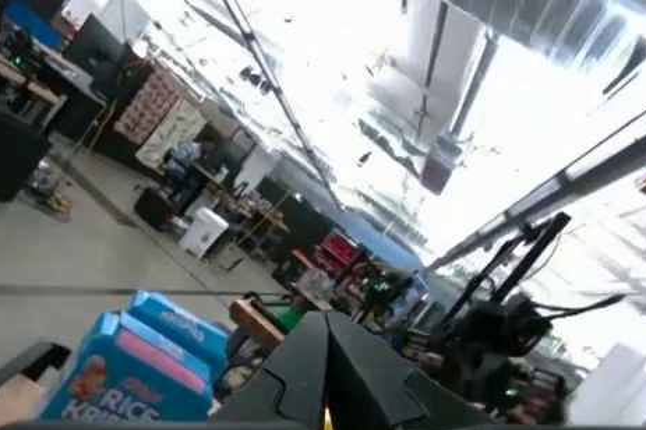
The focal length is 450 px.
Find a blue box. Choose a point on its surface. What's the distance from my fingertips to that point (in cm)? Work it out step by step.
Where the fingertips would meet: pixel (329, 334), depth ≈ 11.0 cm
Blue box: pixel (134, 379), depth ≈ 23.8 cm
Ahead = object depth − fingertip depth = 23.8 − 11.0 = 12.8 cm
Right of the fingertips ≈ -9.1 cm
Down from the fingertips ≈ 4.6 cm
Distance = √(ahead² + right² + down²) = √(12.8² + (-9.1)² + 4.6²) = 16.4 cm
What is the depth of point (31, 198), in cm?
366.0
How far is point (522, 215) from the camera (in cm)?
302.2
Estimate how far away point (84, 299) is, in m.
2.883
